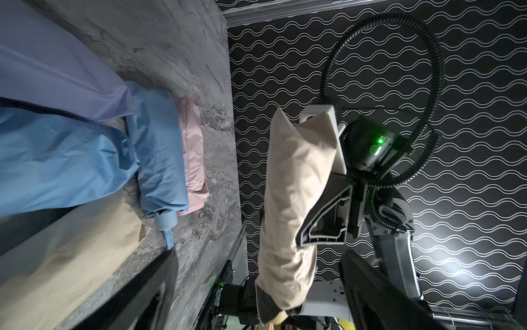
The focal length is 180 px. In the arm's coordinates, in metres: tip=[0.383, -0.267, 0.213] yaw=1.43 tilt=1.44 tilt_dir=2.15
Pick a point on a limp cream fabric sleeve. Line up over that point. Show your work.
Limp cream fabric sleeve: at (41, 296)
Where the gripper would land: left of the image
Error right in the image: about 0.013 m
Error up in the image: about -0.030 m
Image right, in the arm's axes = (cos(yaw), sin(yaw)) = (cos(1.43), sin(1.43)) = (0.140, 0.990)
Image up, in the arm's axes = (-sin(yaw), cos(yaw)) = (-0.990, 0.140)
Move = error right * image right + error up * image up = 0.013 * (0.140, 0.990) + (-0.030) * (-0.990, 0.140) = (0.032, 0.009) m
Goal = tip + move = (0.383, -0.267) + (0.032, 0.009) = (0.415, -0.258) m
Distance to move = sqrt(0.032^2 + 0.009^2) = 0.033 m
Lined up to begin with (within 0.02 m)? 0.033 >= 0.02, so no
